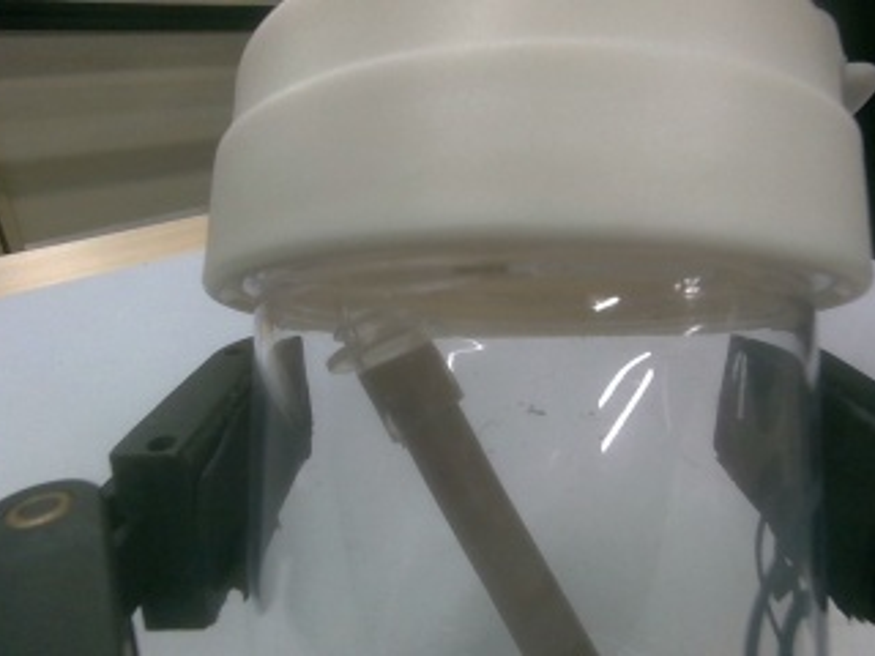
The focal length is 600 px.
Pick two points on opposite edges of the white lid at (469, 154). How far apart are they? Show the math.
Actual span ≈ 7.6 cm
Endpoints: (220, 154), (859, 154)
Apparent span = 859 - 220 = 639 px
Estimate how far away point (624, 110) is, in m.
0.057
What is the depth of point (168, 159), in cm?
139.5
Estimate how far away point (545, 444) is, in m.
0.061
